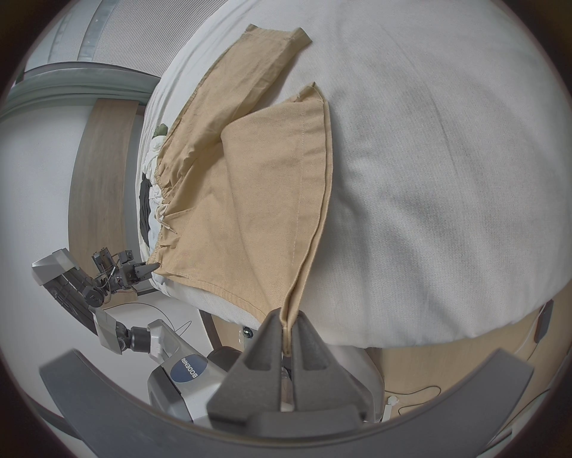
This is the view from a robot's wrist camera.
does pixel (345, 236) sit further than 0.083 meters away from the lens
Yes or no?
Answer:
yes
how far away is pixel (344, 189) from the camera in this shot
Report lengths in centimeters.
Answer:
13.5 centimeters
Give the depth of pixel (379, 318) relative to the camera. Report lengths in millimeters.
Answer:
124 millimeters
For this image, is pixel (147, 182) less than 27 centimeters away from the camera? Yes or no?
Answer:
no
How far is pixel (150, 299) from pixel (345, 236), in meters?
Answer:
1.258 meters
